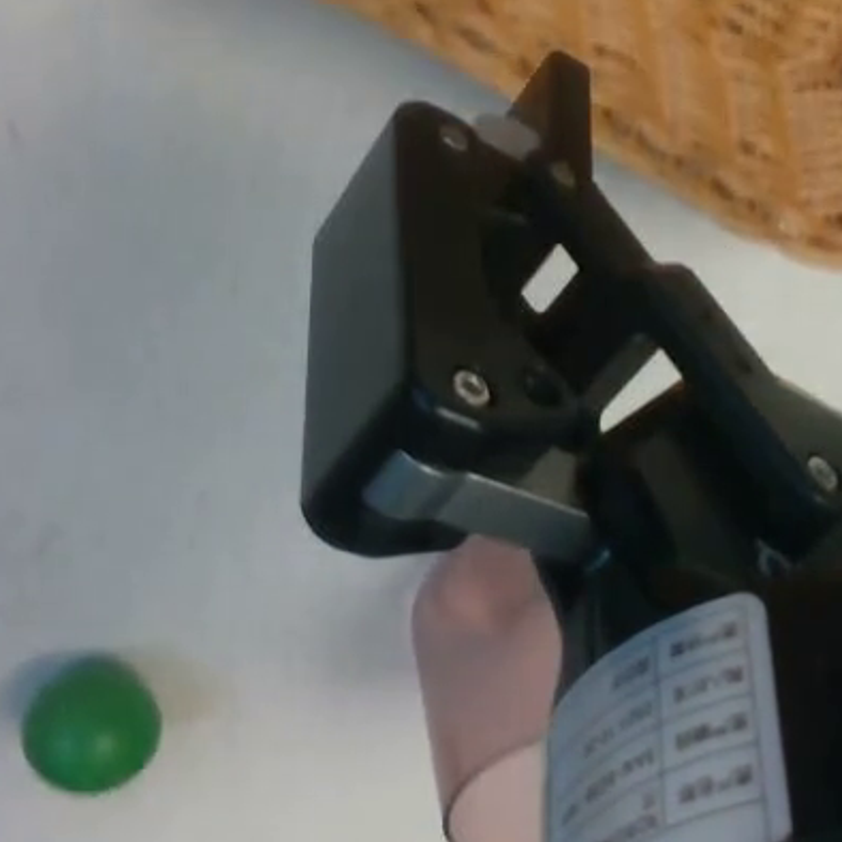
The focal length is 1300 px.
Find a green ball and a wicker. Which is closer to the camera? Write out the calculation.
Green ball: at (90, 727), depth ≈ 43.0 cm
Wicker: at (832, 80), depth ≈ 36.2 cm
Comparison: 36.2 < 43.0
Closer: wicker
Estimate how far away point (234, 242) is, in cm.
36.5
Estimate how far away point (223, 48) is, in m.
0.33
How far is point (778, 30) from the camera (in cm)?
35.3
